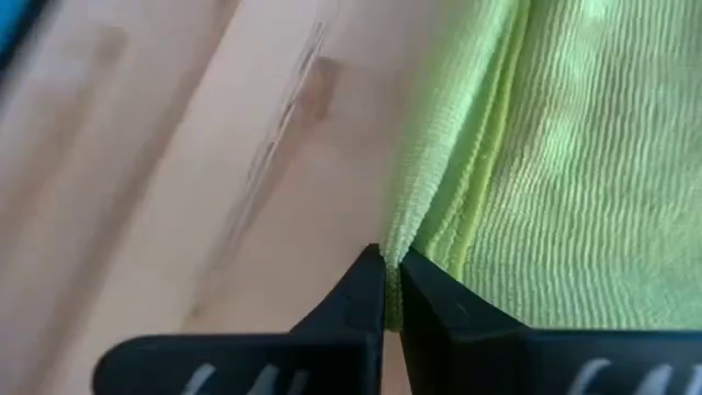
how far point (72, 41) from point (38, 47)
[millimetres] about 17 millimetres
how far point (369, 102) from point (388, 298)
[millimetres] about 71 millimetres
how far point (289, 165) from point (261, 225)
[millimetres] about 24 millimetres
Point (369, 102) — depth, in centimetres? about 12.9 centimetres
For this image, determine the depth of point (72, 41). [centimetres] about 15.8 centimetres
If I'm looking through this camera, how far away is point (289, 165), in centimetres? about 12.9 centimetres
